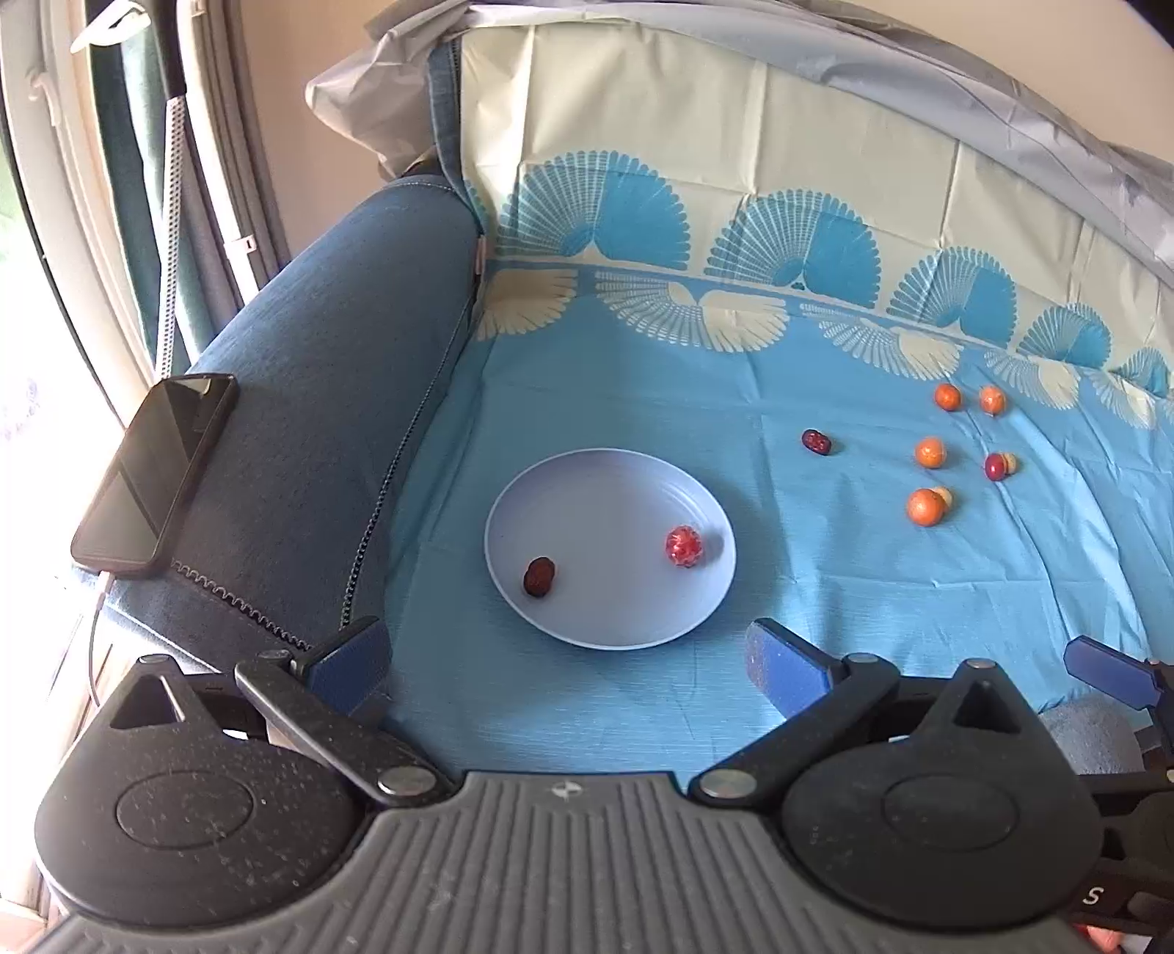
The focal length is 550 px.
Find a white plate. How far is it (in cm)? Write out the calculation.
Pixel: (601, 511)
Endpoints: (485, 549), (734, 549)
Apparent span = 734 − 485 = 249 px
Physical span ≈ 20.2 cm
Depth = focal length × physical span ÷ apparent span = 550 × 20.2 ÷ 249 = 44.6 cm
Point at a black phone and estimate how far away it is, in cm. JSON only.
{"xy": [124, 534], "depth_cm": 23.7}
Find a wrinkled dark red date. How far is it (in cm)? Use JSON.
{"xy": [540, 574], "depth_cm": 41.3}
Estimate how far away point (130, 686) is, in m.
0.071
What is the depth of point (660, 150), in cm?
62.2
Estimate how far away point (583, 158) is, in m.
0.632
